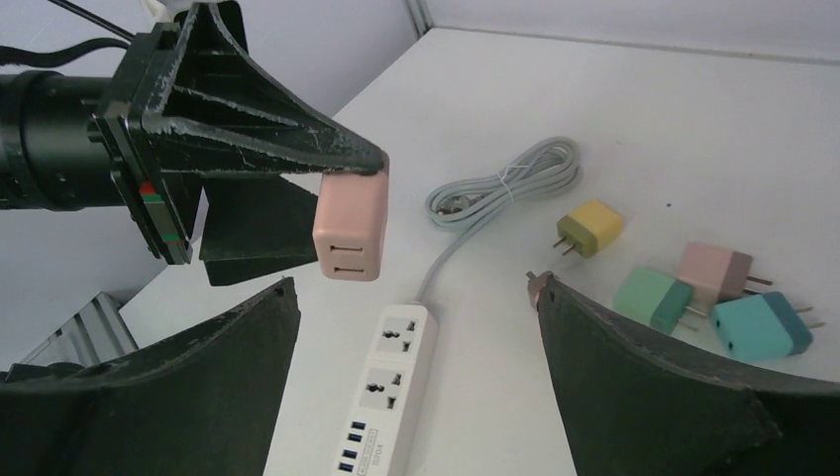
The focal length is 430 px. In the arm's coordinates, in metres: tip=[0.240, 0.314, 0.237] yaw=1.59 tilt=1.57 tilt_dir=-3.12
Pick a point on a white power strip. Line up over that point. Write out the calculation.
White power strip: pixel (377, 433)
Spot straight below the gripper: (526, 445)
Gap right in the picture ≈ -0.110 m
Gap up in the picture ≈ 0.010 m
Picture right, in the arm's axes = (cos(yaw), sin(yaw)) = (cos(1.59), sin(1.59)) = (-0.019, 1.000)
Picture up, in the arm's axes = (-sin(yaw), cos(yaw)) = (-1.000, -0.019)
Move = gap right · picture right + gap up · picture up = -0.110 · (-0.019, 1.000) + 0.010 · (-1.000, -0.019) = (-0.008, -0.110) m
New position = tip + move = (0.240, 0.314) + (-0.008, -0.110) = (0.232, 0.204) m
Distance to move = √((-0.008)² + (-0.110)²) = 0.110 m
Lined up before moving (within 0.02 m)? 0.110 ≥ 0.02, so no
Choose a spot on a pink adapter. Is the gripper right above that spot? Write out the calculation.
Pink adapter: pixel (351, 212)
Spot straight below the gripper: (526, 445)
Gap right in the picture ≈ -0.022 m
Gap up in the picture ≈ 0.029 m
Picture right, in the arm's axes = (cos(yaw), sin(yaw)) = (cos(1.59), sin(1.59)) = (-0.019, 1.000)
Picture up, in the arm's axes = (-sin(yaw), cos(yaw)) = (-1.000, -0.019)
Move = gap right · picture right + gap up · picture up = -0.022 · (-0.019, 1.000) + 0.029 · (-1.000, -0.019) = (-0.029, -0.023) m
New position = tip + move = (0.240, 0.314) + (-0.029, -0.023) = (0.211, 0.291) m
Distance to move = √((-0.029)² + (-0.023)²) = 0.037 m
Lined up (within 0.02 m)? 0.037 ≥ 0.02, so no
